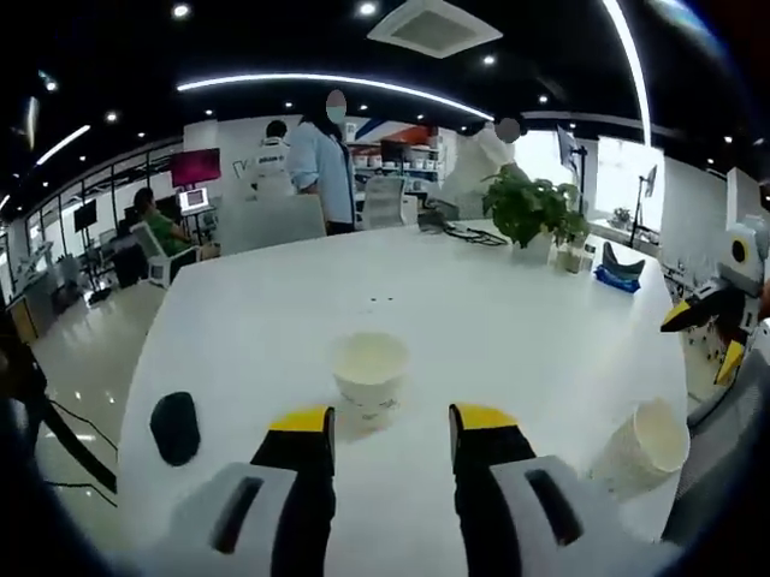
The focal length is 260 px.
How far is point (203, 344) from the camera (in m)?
0.343
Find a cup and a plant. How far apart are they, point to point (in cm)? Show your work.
Cup: at (369, 360), depth ≈ 22.2 cm
Plant: at (527, 209), depth ≈ 65.1 cm
Gap across the image ≈ 51.7 cm
Depth gap = 65.1 − 22.2 = 42.9 cm
Distance = √(gap across the image² + depth gap²) = √(51.7² + 42.9²) = 67.2 cm
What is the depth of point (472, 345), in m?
0.365
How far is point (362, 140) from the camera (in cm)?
501.3
